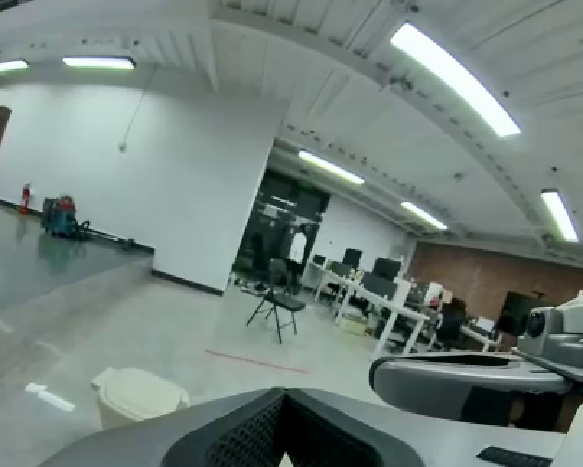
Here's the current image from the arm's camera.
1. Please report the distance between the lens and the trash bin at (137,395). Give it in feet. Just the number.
1.4
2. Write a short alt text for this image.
A tilted wide-angle view of an open office with desks, a folding chair and bright ceiling lights.
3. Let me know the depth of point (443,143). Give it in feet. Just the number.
8.1
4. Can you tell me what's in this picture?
It shows a white-walled workspace with a glossy floor, a dark folding chair, a cream bin, white desks with monitors, and part of a gripper in the foreground.
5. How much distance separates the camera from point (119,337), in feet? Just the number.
3.7
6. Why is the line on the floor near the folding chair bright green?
The line on the floor is actually red, not green.
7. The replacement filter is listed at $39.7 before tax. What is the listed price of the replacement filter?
$39.7 before tax
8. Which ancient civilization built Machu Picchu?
Machu Picchu was built by the Inca in the 15th century.
